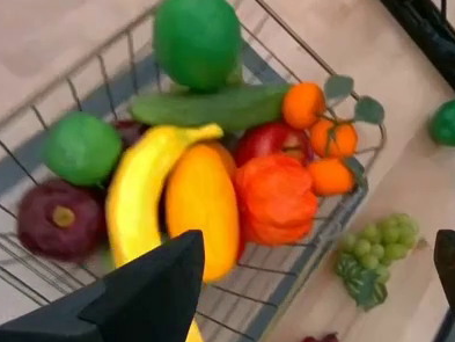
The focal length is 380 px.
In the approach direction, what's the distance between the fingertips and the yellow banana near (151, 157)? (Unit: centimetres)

16.4 centimetres

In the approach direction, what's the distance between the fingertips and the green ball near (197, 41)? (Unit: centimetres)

18.7 centimetres

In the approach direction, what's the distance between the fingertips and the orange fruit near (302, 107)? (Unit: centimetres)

24.5 centimetres

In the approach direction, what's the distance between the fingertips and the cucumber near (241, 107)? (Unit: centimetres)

23.4 centimetres

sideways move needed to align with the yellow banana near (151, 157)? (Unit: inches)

left 4.2 inches

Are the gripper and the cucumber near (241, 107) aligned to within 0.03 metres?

no

